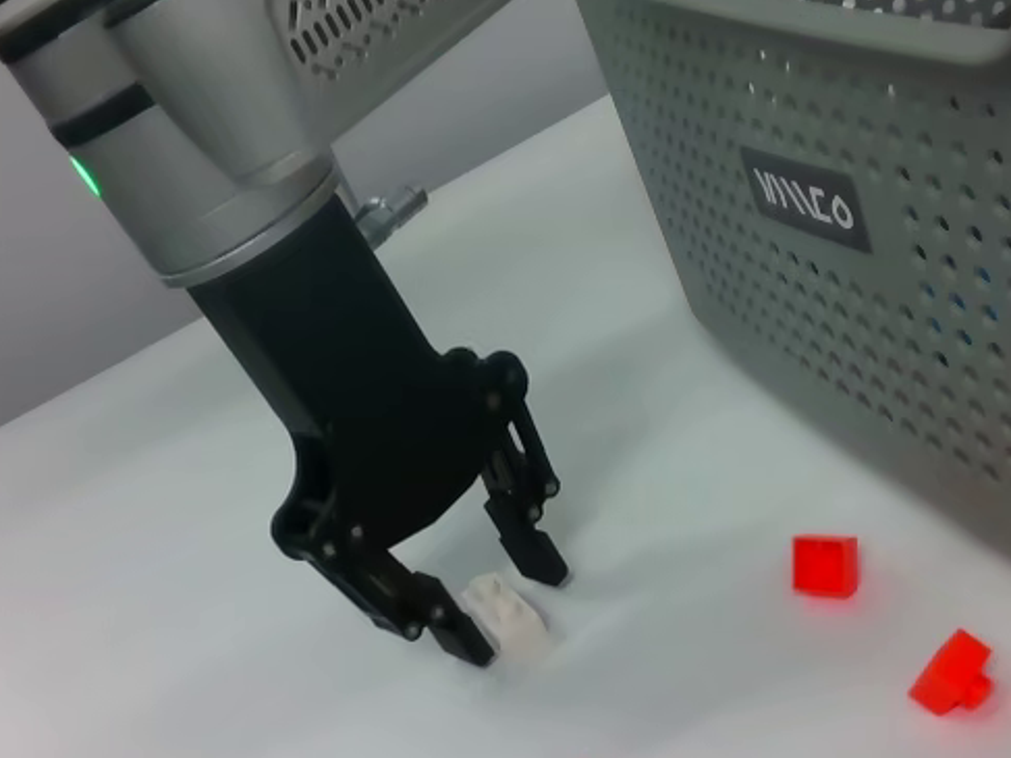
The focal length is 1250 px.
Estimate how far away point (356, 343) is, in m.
0.31
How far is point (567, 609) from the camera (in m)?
0.40
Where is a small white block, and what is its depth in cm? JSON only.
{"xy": [501, 611], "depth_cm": 41.5}
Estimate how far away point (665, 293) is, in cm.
53.8
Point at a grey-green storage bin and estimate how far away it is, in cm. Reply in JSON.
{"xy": [879, 140], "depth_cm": 28.4}
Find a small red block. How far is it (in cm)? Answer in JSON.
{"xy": [825, 559], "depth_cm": 36.1}
